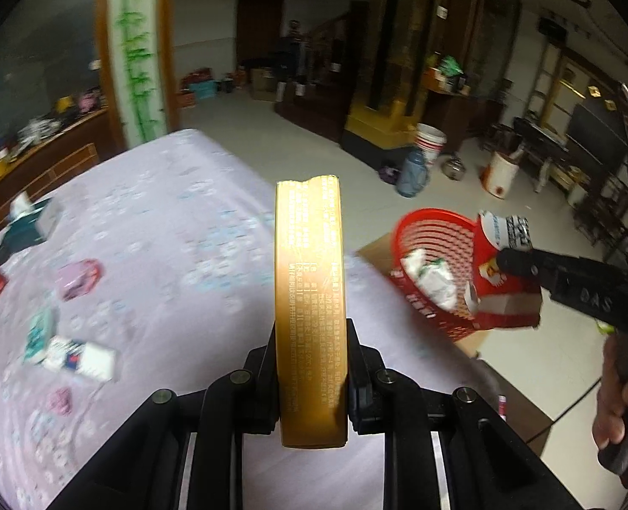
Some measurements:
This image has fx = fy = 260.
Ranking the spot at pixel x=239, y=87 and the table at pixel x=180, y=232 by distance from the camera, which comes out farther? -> the spot at pixel x=239, y=87
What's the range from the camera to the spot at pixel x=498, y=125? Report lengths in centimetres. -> 271 centimetres
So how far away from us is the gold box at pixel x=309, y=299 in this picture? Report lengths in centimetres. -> 9 centimetres
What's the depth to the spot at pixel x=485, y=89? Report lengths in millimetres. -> 2935 millimetres
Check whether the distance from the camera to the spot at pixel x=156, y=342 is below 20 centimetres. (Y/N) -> N
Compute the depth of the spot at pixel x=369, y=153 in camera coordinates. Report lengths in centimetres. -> 199 centimetres
